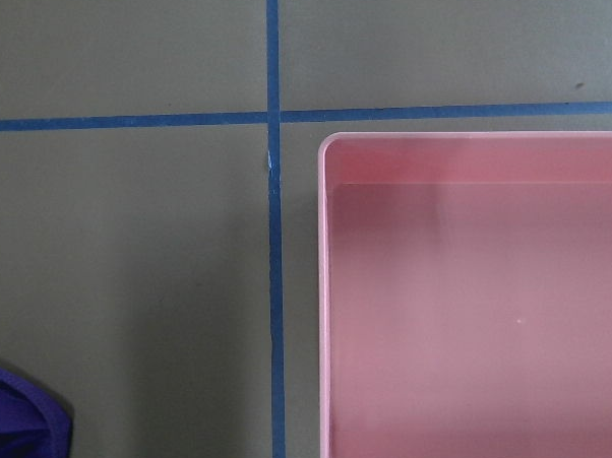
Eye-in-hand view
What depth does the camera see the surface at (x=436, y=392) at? About 367 mm.
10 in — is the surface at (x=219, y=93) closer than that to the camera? no
